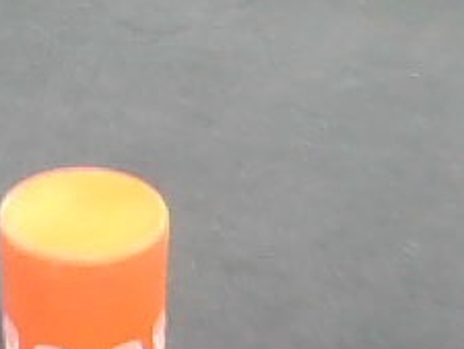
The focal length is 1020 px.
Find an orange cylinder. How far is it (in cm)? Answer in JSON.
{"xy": [83, 232], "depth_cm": 24.3}
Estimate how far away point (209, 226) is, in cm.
38.8
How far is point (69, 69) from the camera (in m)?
0.491
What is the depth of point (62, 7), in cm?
55.3
